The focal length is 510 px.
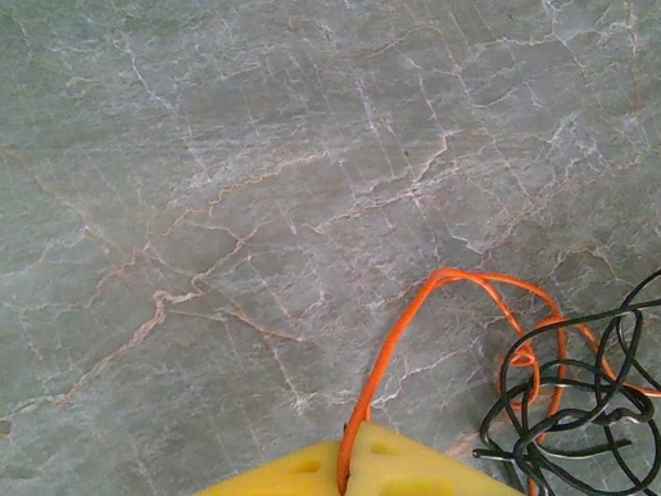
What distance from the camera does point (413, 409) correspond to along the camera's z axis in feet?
0.54

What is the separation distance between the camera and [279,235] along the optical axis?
0.525ft

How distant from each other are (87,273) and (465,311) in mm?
120

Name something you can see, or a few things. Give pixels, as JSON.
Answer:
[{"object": "orange cable", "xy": [411, 316]}]

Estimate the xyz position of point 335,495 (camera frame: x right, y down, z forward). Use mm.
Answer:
(1, 33, 66)

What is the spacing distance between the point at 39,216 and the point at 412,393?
0.417 ft

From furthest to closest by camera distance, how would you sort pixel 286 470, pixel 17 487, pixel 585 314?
pixel 585 314 → pixel 17 487 → pixel 286 470

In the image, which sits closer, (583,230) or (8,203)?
(8,203)

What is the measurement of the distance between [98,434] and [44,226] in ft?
0.21

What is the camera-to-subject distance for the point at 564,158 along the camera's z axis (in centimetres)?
17.9

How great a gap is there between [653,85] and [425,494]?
0.618 ft

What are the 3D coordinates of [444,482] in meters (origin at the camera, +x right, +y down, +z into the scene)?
(0.015, 0.031, 0.065)

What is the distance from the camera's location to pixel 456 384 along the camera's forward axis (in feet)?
0.55

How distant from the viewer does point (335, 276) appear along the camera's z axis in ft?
0.53

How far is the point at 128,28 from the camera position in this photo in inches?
6.09

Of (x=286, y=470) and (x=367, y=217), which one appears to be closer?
(x=286, y=470)

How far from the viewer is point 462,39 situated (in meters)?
0.17

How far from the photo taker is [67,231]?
0.488ft
